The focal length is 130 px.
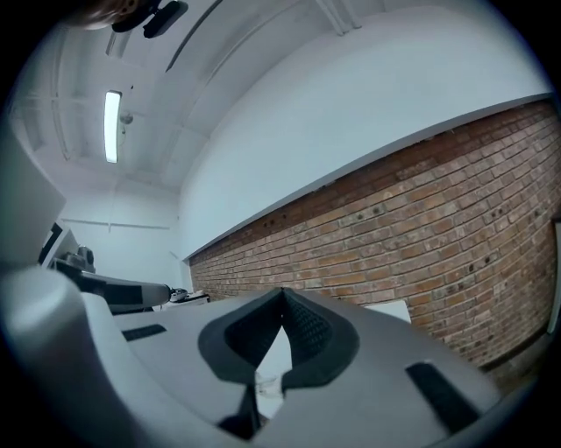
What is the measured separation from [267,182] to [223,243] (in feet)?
3.115

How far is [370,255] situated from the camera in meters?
0.575

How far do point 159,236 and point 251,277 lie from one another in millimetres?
2607

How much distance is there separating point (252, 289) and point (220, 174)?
3.965 feet

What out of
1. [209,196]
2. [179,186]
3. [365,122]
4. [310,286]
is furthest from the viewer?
[179,186]

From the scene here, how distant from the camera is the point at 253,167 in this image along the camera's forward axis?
95.9cm

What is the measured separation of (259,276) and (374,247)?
85.0 cm

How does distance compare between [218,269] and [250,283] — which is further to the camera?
[218,269]

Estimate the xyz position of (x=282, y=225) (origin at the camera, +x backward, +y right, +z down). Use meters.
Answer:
(-0.927, 0.001, 0.012)

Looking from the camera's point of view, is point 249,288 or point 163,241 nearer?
point 249,288

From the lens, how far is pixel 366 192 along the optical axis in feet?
1.995

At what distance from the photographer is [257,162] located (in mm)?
936

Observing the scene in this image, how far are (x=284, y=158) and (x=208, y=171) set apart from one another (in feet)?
4.354

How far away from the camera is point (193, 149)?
192.5 cm

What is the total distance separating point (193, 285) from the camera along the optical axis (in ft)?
7.169

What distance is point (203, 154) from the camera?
1.856 m

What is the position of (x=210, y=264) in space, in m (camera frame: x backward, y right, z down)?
(-1.639, -0.978, 0.562)

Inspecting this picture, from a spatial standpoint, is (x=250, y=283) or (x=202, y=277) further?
(x=202, y=277)

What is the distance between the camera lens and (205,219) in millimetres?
1472

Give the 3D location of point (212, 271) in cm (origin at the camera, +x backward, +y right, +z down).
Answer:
(-159.5, -93.4, 64.4)

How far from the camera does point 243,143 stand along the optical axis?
43.34 inches

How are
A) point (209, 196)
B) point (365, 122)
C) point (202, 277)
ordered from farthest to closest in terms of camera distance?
1. point (202, 277)
2. point (209, 196)
3. point (365, 122)

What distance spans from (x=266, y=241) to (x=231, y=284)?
2.332ft
